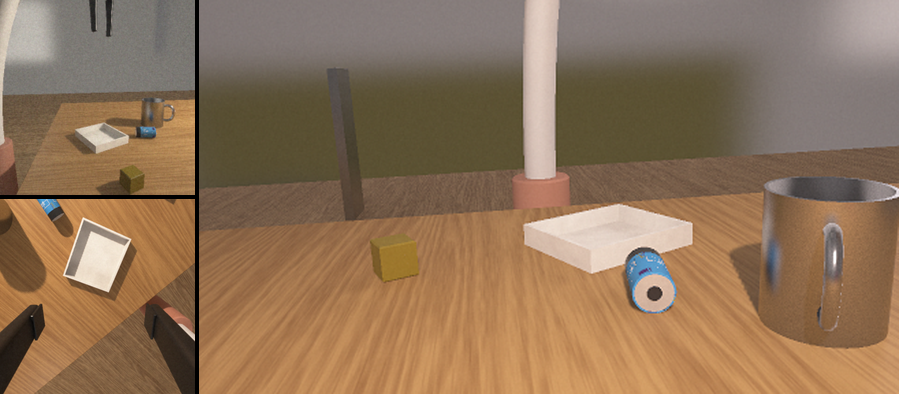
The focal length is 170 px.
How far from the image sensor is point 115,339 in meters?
1.300

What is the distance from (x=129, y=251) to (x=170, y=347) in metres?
0.369

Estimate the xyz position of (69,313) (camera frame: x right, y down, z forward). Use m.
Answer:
(-0.073, 0.044, 0.455)

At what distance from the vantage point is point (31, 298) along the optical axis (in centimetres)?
43.5

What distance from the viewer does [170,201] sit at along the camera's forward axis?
1.282 ft

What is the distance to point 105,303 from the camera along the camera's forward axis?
0.455 metres

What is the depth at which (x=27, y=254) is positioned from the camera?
0.403 m

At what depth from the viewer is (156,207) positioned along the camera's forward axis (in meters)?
0.392

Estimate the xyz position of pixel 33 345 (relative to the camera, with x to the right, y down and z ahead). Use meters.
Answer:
(-0.175, 0.134, 0.476)

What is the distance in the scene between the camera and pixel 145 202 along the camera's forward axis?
388mm

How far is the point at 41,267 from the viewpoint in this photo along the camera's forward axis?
41.4 cm

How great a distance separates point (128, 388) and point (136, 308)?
1.260 m

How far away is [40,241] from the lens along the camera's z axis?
39.7 centimetres

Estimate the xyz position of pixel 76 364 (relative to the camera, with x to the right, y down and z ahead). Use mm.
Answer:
(-162, 526, 1341)

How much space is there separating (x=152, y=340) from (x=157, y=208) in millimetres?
1117
